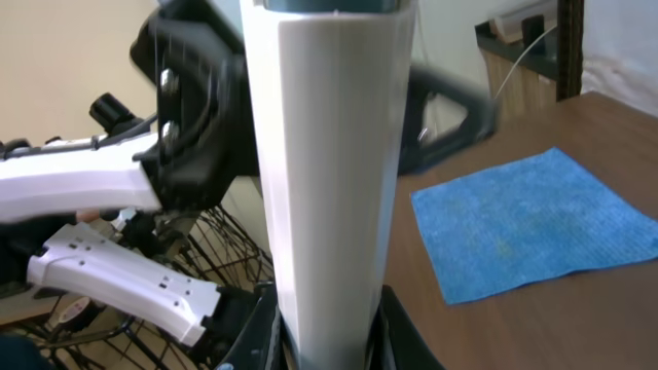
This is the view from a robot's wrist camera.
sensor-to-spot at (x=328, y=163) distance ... 5.7 cm
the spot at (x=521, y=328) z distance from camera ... 42.8 cm
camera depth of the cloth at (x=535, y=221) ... 55.4 cm
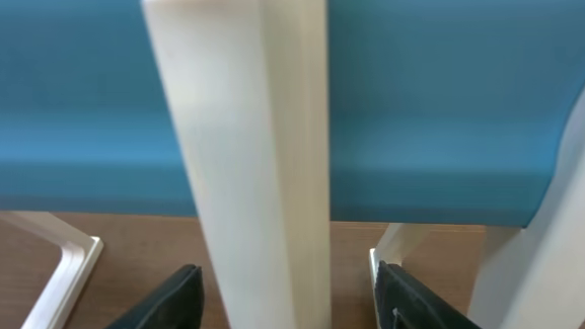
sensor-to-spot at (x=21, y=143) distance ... 9.2 cm
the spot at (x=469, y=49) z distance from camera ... 6.9 cm
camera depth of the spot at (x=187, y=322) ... 9.4 cm
